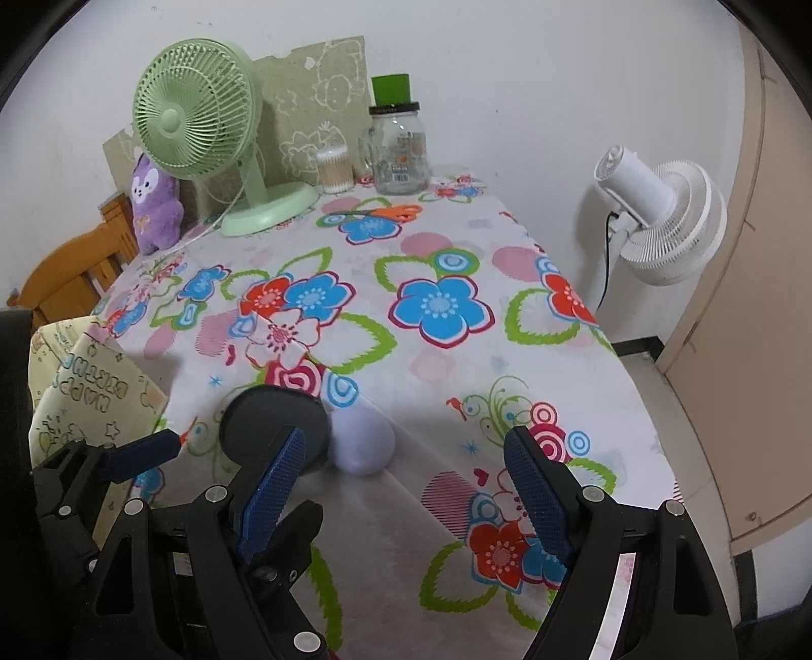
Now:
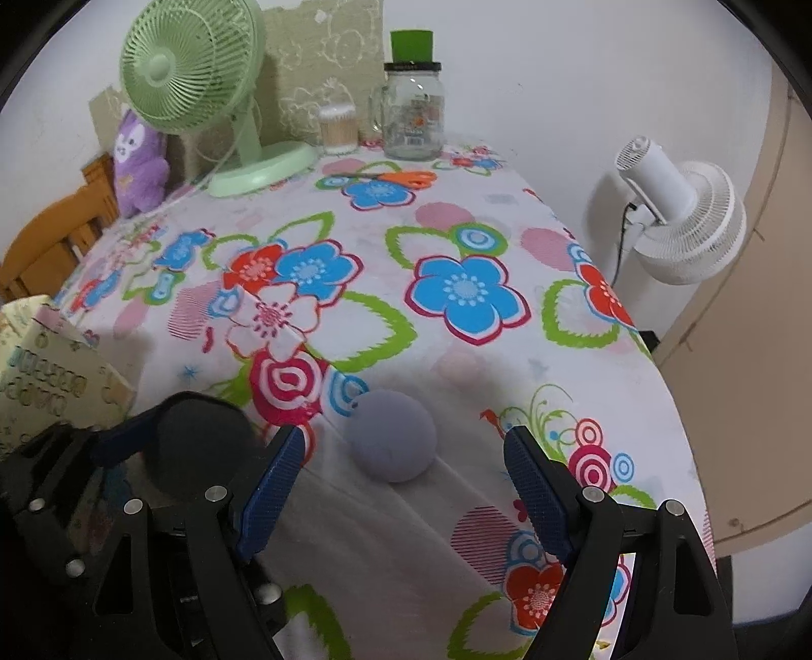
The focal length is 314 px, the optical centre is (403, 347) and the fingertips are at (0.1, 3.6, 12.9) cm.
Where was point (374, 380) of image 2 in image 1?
[362, 378]
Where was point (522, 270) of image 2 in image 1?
[491, 284]
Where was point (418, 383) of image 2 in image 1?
[396, 380]
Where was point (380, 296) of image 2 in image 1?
[368, 315]
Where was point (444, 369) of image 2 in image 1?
[418, 368]
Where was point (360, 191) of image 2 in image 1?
[354, 227]
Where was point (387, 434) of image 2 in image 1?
[371, 419]
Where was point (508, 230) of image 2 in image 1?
[482, 251]
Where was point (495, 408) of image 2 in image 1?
[459, 397]
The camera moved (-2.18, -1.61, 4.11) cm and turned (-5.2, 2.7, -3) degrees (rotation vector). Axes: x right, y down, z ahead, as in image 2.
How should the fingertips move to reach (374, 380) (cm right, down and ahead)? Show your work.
Same point in image 1: (362, 378)
Lens distortion: small
Corrected for the turn = (362, 378) rotated by (5.2, -2.7, 3) degrees = (346, 347)
Disparity in y = 347 - 380 = -33 px
Pixels from centre = 347 - 347 = 0 px
Depth = (focal length · move down - pixels from centre · move ahead) / disparity = (314 · (-1.61) - 0 · 4.11) / (-33) = (-505.54 - 0) / (-33) = -505.54 / (-33) = 15.3 cm
Right of the camera = (x - centre x) · depth / focal length = (374 - 403) · 15.3 / 314 = -1.4 cm
Down from the camera = (y - centre y) · depth / focal length = (380 - 347) · 15.3 / 314 = 1.6 cm
From the fingertips = (right, down, depth) - fingertips = (-1.4, 1.6, 15.3) - (0.1, 3.6, 12.9) = (-1.5, -2.0, 2.4) cm
Between the fingers? no
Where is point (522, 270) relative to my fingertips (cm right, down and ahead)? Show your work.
Same point in image 1: (491, 284)
Lens distortion: too large to triangulate
Depth by eye ≈ 21.5 cm
Right of the camera ≈ 8.8 cm
Down from the camera ≈ -5.7 cm
From the fingertips = (right, down, depth) - fingertips = (8.8, -5.7, 21.5) - (0.1, 3.6, 12.9) = (8.7, -9.3, 8.6) cm
Between the fingers? no
